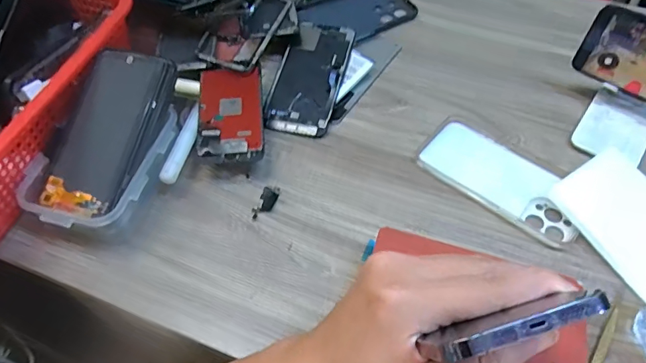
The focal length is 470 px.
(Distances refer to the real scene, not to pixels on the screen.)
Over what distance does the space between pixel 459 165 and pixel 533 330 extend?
29.2 cm

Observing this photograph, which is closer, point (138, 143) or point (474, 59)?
point (138, 143)

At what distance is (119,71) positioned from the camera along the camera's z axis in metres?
0.418

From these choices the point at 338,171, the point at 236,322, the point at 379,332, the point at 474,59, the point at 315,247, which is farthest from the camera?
the point at 474,59

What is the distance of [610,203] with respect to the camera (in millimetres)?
411

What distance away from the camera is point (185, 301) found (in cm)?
38.3

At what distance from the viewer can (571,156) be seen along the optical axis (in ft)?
1.522

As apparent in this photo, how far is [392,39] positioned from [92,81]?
1.115ft

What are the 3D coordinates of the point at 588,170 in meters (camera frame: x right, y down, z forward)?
(0.242, -0.010, 0.425)

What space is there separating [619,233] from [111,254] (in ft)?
1.448

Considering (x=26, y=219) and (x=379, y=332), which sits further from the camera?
(x=26, y=219)

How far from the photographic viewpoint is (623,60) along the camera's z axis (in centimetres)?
46.4

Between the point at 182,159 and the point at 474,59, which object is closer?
the point at 182,159

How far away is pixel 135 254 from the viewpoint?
1.335ft

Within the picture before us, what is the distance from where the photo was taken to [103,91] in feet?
1.367

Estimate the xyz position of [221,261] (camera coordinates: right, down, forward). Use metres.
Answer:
(-0.088, 0.070, 0.408)

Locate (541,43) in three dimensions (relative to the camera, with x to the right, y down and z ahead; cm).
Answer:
(26.6, -16.8, 56.9)

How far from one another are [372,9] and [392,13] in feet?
0.085

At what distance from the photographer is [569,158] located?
18.19 inches

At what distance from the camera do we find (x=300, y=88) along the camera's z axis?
515 millimetres

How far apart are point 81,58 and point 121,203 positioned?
0.142 metres

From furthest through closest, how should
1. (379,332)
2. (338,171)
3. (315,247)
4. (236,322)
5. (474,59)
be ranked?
(474,59) → (338,171) → (315,247) → (236,322) → (379,332)

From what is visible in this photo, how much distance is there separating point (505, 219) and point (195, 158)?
30.1 centimetres
